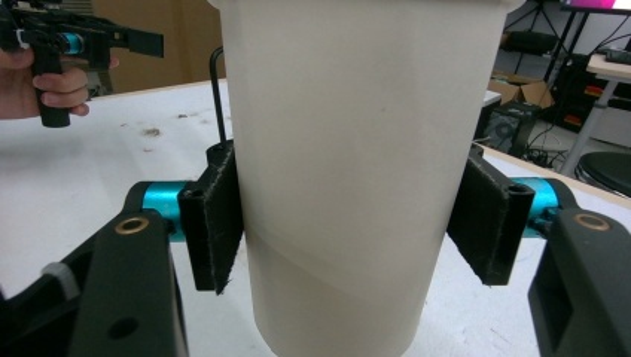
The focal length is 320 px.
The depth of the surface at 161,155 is 38.8 centimeters.
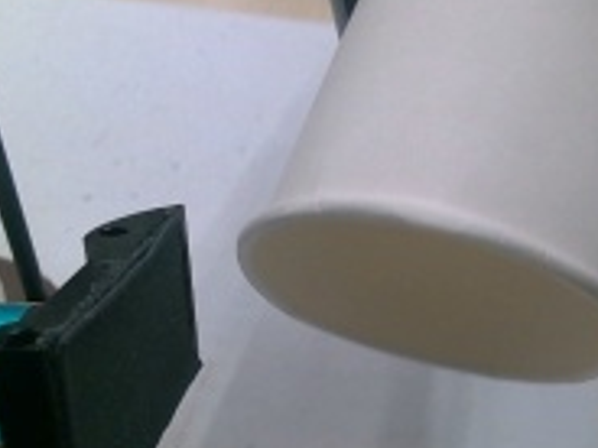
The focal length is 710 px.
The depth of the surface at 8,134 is 36.1 centimeters.
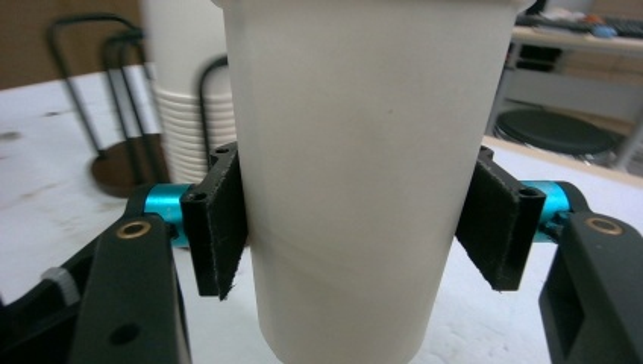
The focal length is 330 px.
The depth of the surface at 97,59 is 169.8 centimeters.
